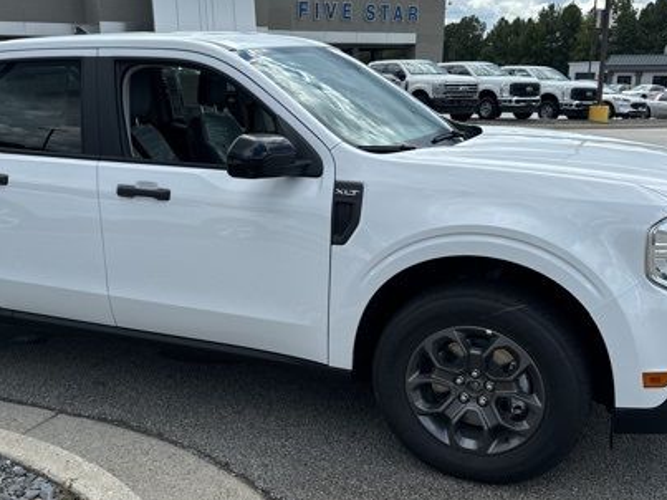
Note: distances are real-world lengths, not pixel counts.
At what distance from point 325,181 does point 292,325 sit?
25.7 inches

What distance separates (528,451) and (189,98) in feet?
7.35

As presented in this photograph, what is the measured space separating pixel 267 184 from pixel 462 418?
4.19ft

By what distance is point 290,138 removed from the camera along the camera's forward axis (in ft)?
11.8

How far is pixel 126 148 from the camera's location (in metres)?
3.98

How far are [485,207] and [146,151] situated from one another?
1662 millimetres

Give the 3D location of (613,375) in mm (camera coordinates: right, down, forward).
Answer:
(1043, 469, 3236)

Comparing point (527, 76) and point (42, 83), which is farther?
point (527, 76)

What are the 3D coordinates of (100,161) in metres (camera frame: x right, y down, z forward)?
(-1.13, -0.43, 3.98)

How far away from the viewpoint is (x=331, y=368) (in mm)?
3674

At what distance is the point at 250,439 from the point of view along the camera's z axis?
3.96 metres

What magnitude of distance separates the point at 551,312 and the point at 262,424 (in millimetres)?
1561

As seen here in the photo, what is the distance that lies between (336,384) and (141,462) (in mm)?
1296

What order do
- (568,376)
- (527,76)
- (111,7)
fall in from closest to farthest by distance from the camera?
1. (568,376)
2. (527,76)
3. (111,7)

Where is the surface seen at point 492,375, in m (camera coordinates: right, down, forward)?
(0.63, 0.50, 3.42)

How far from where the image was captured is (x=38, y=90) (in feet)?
13.8

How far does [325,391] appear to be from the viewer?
4550mm

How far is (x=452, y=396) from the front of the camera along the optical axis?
3.51 meters

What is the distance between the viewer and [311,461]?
3.76m

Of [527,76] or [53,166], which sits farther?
[527,76]

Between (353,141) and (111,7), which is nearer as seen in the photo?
(353,141)

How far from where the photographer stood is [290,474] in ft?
11.9

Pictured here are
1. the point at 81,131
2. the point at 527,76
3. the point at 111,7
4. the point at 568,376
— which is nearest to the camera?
the point at 568,376
